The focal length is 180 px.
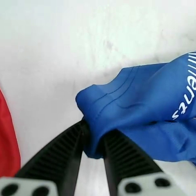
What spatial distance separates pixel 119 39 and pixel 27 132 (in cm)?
17.2

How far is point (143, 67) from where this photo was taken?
0.660 feet

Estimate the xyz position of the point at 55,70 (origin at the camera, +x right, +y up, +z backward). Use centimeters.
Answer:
(-5.8, 3.8, -25.4)

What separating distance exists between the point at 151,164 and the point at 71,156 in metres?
0.04

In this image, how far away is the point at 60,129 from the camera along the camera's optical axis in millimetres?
234

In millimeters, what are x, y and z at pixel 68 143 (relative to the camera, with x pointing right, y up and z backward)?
(-17, -26, -106)

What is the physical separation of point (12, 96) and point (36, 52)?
0.07 meters

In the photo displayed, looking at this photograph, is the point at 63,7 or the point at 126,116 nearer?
the point at 126,116

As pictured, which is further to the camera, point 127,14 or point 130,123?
point 127,14

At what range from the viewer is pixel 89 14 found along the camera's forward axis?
0.26 m

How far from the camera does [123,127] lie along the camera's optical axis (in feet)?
0.41

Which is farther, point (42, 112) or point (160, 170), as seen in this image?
point (42, 112)

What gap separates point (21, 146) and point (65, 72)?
11.0 centimetres

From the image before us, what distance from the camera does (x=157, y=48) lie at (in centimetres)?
22.8

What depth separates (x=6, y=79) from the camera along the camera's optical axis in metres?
0.27

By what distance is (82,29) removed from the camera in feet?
0.85

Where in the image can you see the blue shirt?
(148, 102)

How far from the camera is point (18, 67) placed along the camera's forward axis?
0.27 meters
